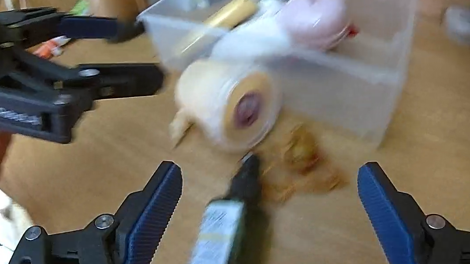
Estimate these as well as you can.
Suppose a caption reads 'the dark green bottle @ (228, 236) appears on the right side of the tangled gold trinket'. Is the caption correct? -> no
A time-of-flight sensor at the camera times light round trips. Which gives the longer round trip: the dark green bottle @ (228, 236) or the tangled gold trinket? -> the tangled gold trinket
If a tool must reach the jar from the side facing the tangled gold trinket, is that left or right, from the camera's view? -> right
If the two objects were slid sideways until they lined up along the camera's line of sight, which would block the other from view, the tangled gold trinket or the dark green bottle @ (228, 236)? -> the dark green bottle
